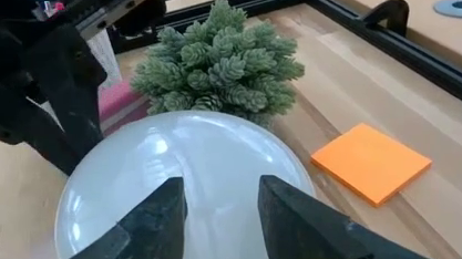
L/R offset to the frosted white globe: left 3 mm
sideways alignment to the orange sticky note: right 152 mm
